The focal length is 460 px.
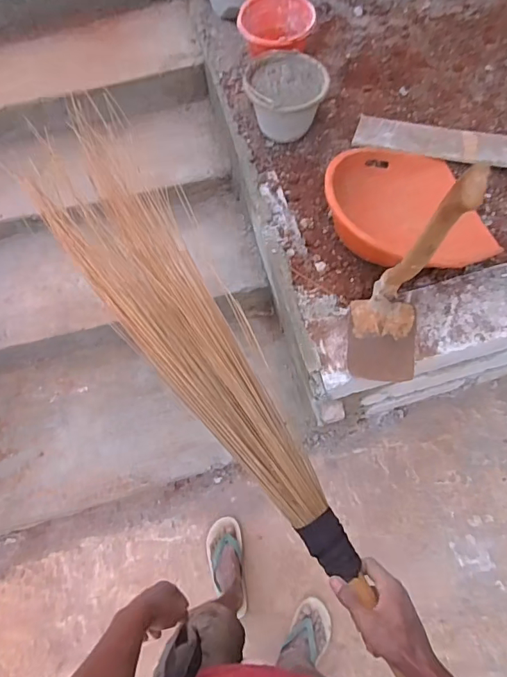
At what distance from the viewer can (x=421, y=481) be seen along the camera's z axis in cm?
140.2

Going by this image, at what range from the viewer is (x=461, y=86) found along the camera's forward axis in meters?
1.606

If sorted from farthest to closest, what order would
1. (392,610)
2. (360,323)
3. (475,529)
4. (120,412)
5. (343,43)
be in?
1. (343,43)
2. (120,412)
3. (475,529)
4. (360,323)
5. (392,610)

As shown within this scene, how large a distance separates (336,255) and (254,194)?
333 millimetres

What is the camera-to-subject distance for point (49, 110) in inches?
58.40

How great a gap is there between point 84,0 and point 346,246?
150.5cm

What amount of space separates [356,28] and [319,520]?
6.048 feet

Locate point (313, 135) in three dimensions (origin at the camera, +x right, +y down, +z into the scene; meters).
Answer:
(0.200, -0.671, 1.544)

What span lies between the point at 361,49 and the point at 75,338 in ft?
4.792

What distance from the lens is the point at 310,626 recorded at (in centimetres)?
126.4

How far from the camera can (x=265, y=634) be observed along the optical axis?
4.269 ft

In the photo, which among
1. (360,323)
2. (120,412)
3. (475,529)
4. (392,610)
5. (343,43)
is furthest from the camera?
(343,43)

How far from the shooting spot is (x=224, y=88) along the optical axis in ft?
5.358

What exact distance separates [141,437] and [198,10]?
1.641 m

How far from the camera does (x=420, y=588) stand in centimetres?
129.3

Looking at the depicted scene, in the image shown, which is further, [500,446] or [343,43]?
[343,43]

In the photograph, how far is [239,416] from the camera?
0.602 meters

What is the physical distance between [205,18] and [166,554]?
1957 millimetres

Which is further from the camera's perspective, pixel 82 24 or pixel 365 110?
pixel 82 24

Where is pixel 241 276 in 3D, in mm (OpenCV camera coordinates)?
(-41, -211, 1605)

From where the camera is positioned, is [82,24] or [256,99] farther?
[82,24]

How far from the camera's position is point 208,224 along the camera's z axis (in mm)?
1669

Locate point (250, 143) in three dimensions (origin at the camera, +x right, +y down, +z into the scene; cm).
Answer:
(-0.9, -63.8, 152.9)
